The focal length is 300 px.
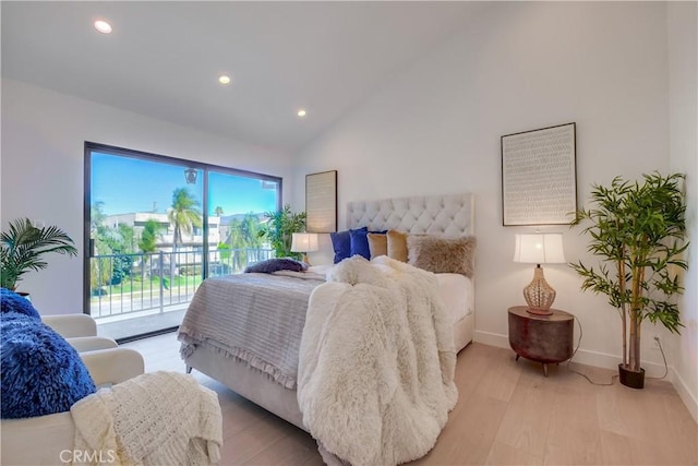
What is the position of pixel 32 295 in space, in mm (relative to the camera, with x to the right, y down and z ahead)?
(-2928, 574, 2787)

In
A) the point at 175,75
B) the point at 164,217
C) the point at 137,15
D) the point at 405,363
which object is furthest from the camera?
the point at 164,217

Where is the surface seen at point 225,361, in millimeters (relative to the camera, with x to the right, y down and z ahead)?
(-856, 890, 2086)

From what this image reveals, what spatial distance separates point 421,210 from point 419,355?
2183mm

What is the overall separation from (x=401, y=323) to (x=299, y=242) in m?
2.91

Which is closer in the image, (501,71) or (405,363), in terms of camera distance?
(405,363)

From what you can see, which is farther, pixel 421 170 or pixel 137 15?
pixel 421 170

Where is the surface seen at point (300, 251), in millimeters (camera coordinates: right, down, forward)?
(-715, 273, 4441)

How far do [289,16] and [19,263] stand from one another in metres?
3.05

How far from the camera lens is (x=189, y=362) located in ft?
7.79

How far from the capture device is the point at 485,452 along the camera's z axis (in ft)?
5.26

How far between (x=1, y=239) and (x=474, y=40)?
4848 millimetres

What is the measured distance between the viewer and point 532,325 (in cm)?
245

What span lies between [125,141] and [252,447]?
3.40 meters

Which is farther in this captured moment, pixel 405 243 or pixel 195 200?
pixel 195 200

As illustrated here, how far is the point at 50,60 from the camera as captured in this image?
261 cm

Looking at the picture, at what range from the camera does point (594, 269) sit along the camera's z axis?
2.67m

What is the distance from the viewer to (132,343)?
10.8 feet

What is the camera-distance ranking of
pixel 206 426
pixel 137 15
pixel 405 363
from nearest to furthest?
pixel 206 426, pixel 405 363, pixel 137 15

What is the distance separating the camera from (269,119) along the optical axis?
13.5 ft

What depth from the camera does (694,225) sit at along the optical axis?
78.5 inches

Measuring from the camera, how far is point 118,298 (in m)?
3.98

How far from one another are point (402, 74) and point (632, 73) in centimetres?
223
